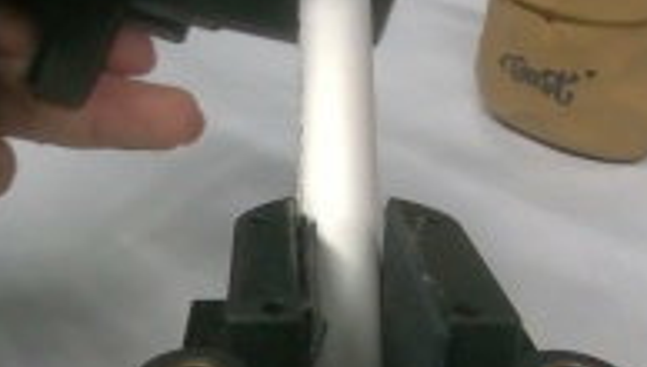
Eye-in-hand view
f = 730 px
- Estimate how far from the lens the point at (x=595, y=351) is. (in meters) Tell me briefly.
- The point at (x=595, y=351) appears at a camera distance of 0.214 m.
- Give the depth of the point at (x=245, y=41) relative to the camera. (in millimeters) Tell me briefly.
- The range from the camera to the point at (x=245, y=41) is 403 mm.
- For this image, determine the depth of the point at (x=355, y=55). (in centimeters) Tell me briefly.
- The point at (x=355, y=55) lies at roughly 10.2 cm from the camera.
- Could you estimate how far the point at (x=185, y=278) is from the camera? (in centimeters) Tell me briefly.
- The z-distance from the camera to the point at (x=185, y=278) is 26.5 cm.
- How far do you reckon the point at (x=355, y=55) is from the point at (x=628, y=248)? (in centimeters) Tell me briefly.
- Going straight from the point at (x=355, y=55) to the point at (x=628, y=248) covers 17.4 cm.
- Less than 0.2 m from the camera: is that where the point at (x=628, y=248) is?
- No
